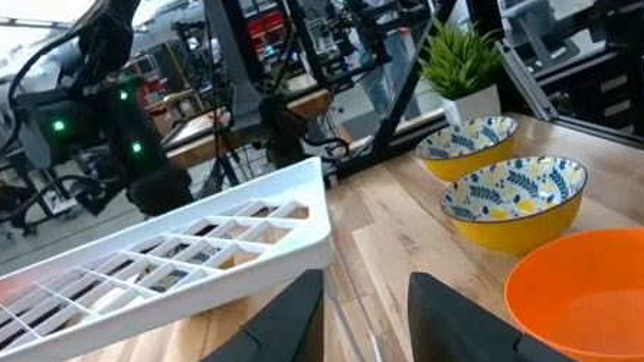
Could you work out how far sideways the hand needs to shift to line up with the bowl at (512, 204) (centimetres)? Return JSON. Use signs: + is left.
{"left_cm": -16.5}
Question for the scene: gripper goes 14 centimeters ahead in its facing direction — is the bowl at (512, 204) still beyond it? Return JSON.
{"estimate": true}
